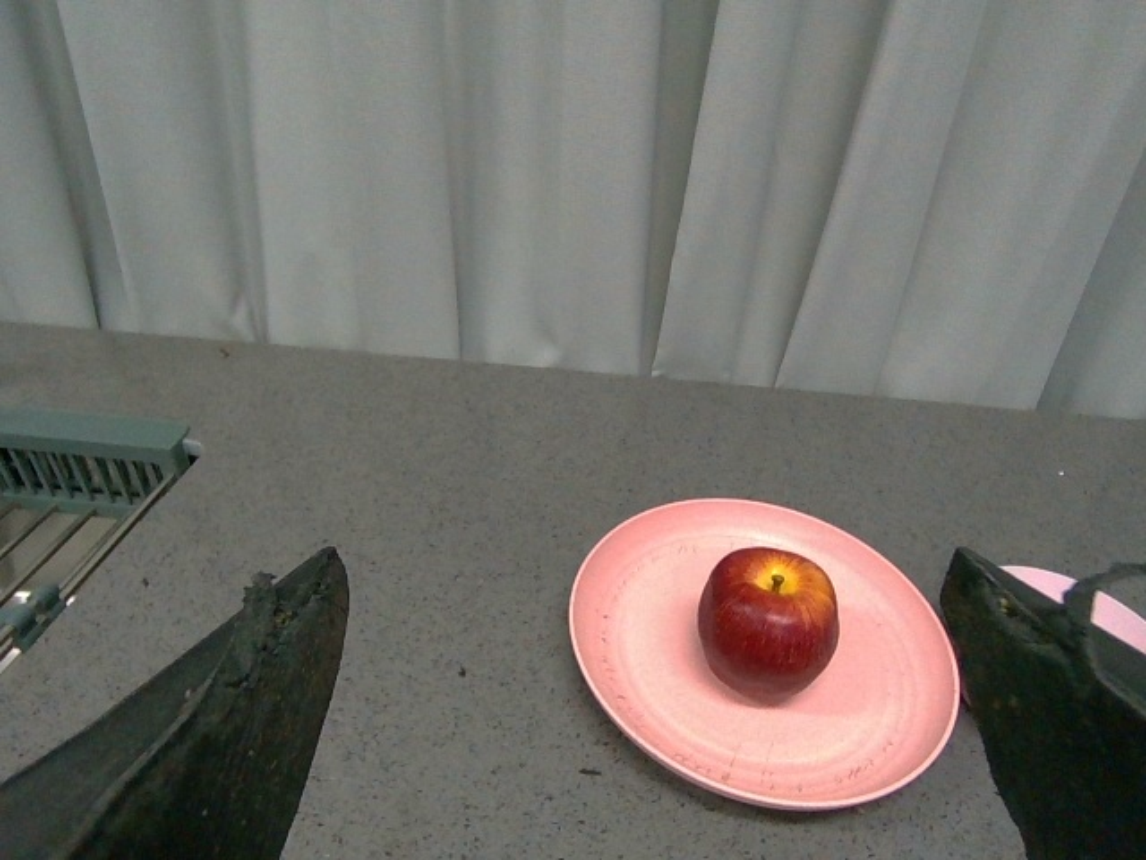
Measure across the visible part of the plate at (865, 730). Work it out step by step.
Actual span: about 22.4 cm
Opposite edges: (583, 564), (943, 744)
Span in the image = sqrt((943 - 583)^2 + (744 - 564)^2) = 402 px
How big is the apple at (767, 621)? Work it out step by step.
Actual span: about 8.3 cm
Opposite edges: (757, 698), (778, 549)
Span in the image = sqrt((778 - 757)^2 + (698 - 549)^2) = 150 px
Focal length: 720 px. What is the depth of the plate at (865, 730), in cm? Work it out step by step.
Depth = focal length * actual span / span in the image = 720 * 22.4 / 402 = 40.1 cm
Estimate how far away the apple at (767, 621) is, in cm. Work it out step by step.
Depth = focal length * actual span / span in the image = 720 * 8.3 / 150 = 39.8 cm
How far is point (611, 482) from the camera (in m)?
0.589
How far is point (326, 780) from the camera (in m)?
0.363
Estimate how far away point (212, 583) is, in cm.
47.5
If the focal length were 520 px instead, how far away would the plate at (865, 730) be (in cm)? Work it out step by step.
Depth = focal length * actual span / span in the image = 520 * 22.4 / 402 = 29.0 cm
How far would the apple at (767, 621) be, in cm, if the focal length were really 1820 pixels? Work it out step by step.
Depth = focal length * actual span / span in the image = 1820 * 8.3 / 150 = 100.7 cm
